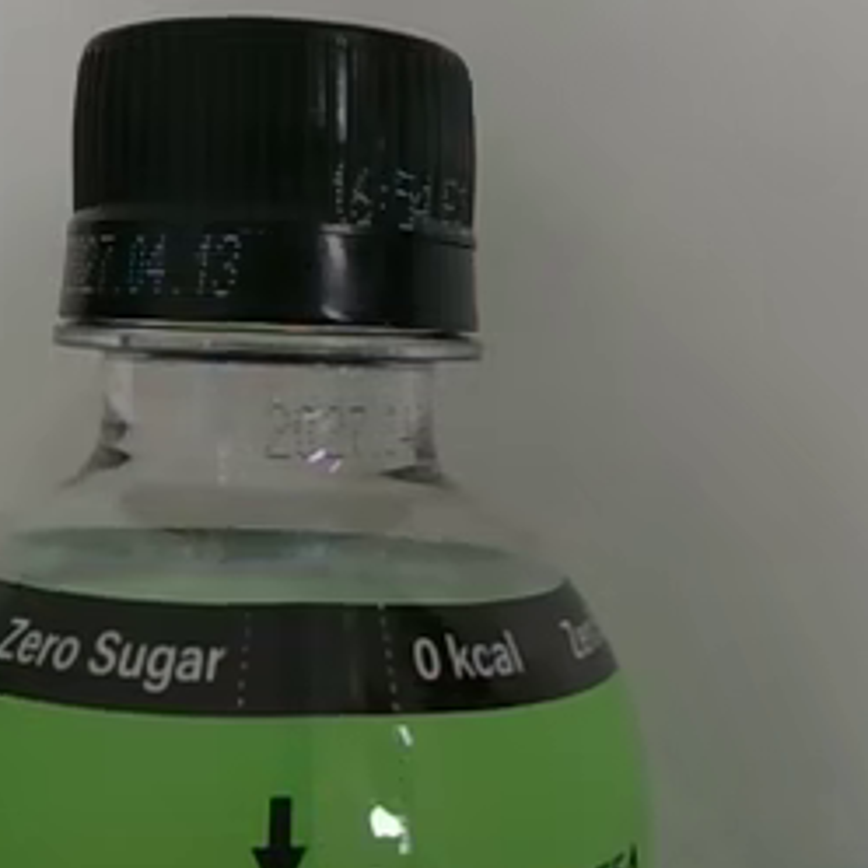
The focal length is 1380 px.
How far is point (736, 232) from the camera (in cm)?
13.0
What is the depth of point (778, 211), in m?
0.129
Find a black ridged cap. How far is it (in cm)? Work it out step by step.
Pixel: (187, 169)
Edge pixels: (76, 174), (475, 177)
Apparent size = √((475 - 76)² + (177 - 174)²) = 399 px
True size ≈ 2.9 cm
Depth = focal length · true size / apparent size = 1380 · 2.9 / 399 = 10.0 cm
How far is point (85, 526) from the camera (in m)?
0.096
